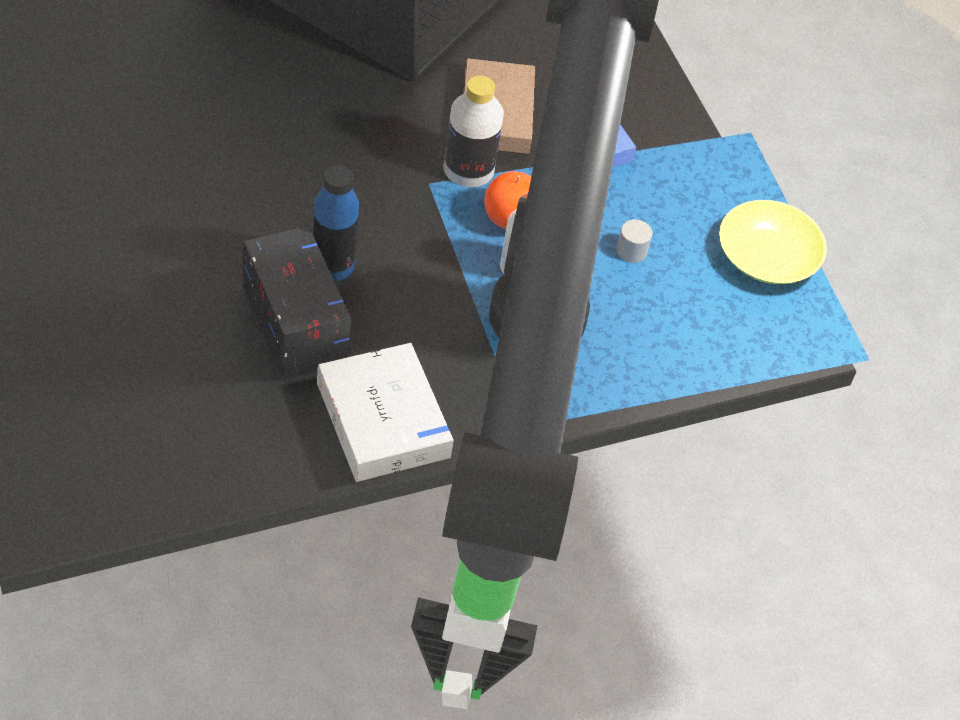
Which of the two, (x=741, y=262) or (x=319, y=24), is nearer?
(x=741, y=262)

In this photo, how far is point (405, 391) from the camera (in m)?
1.92

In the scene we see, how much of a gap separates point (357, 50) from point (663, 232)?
1.423 feet

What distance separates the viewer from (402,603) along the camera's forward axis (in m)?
2.63

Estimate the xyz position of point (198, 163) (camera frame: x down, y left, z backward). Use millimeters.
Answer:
(-220, 314, -2122)

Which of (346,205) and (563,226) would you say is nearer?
(563,226)

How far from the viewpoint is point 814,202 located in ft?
10.42

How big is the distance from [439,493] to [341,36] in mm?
769

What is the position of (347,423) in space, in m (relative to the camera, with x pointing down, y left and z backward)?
(0.063, 0.132, -1.891)

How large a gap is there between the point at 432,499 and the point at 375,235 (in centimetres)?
73.9

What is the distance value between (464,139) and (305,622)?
2.696ft

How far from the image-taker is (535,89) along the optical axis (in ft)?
7.38

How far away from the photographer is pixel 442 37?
2268mm

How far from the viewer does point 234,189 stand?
2.10m

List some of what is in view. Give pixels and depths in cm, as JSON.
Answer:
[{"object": "bowl", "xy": [772, 241], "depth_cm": 213.7}, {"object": "box", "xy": [295, 301], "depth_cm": 192.2}]

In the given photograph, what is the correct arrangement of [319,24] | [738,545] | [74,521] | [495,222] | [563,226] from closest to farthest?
[563,226] < [74,521] < [495,222] < [319,24] < [738,545]

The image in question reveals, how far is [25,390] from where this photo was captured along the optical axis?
1914 millimetres

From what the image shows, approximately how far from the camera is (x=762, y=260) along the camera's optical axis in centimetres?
211.9
